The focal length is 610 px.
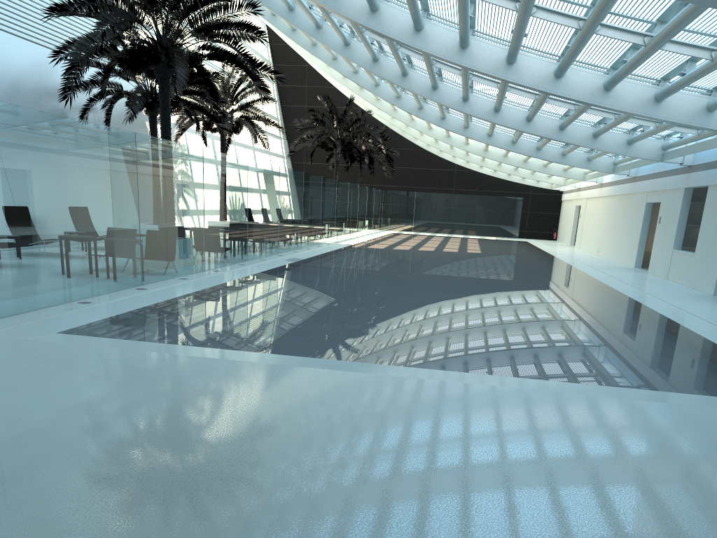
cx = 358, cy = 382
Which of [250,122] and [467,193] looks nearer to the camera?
[250,122]

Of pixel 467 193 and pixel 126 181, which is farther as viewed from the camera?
pixel 467 193

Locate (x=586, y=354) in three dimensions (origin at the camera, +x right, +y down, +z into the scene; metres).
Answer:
(2.97, -0.37, 7.96)

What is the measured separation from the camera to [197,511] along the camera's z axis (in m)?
3.36

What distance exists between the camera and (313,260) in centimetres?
1855

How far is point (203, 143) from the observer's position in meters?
26.5

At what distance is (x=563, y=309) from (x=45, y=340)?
347 inches

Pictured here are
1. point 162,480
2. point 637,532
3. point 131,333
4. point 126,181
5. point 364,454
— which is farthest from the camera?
point 126,181

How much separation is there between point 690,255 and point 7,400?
17.1m

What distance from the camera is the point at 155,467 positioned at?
3869 mm

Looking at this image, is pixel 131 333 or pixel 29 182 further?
pixel 29 182

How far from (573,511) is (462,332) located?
217 inches

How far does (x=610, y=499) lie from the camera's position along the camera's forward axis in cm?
379

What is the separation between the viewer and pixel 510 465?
4.21m

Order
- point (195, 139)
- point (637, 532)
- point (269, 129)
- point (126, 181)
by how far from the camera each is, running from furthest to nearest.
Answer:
1. point (269, 129)
2. point (195, 139)
3. point (126, 181)
4. point (637, 532)

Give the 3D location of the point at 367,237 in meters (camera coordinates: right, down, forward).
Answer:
(0.47, -7.86, 32.98)

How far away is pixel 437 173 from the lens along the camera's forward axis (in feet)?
137

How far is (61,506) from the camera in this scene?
3.34 metres

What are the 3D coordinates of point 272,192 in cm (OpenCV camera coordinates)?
(-256, -568, 1821)

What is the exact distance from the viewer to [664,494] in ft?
12.8

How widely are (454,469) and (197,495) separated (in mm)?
1673

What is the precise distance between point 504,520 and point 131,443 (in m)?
2.53

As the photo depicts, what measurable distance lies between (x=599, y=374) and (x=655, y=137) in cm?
1345
